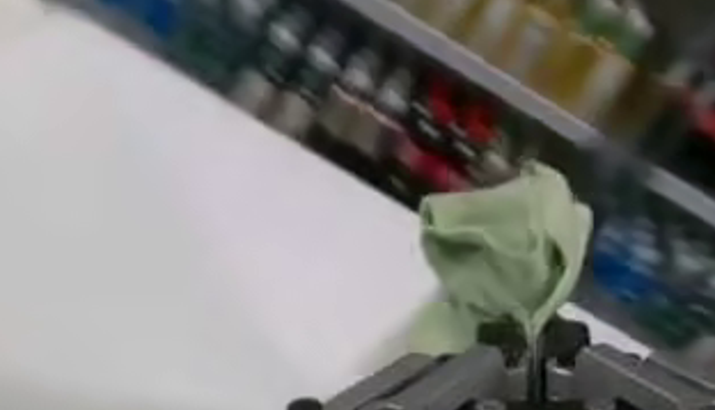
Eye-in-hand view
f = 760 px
Q: What is the distance between pixel column 200, row 326 and pixel column 363, row 111, measured point to point?
A) 22 cm
B) 46 cm
C) 199 cm
D) 96 cm
A: D
Q: Range to pixel column 200, row 326?
A) 42 cm
B) 63 cm
A: A
Q: Estimate how far from the lens pixel column 342, row 127 is.
A) 228 cm
B) 137 cm
A: B
Q: How far does the camera sit from pixel column 363, row 111?
A) 135 cm
B) 206 cm
A: A
Q: Let me check the distance from pixel column 12, row 117 to pixel column 321, row 10.
A) 222 cm
B) 109 cm
A: B
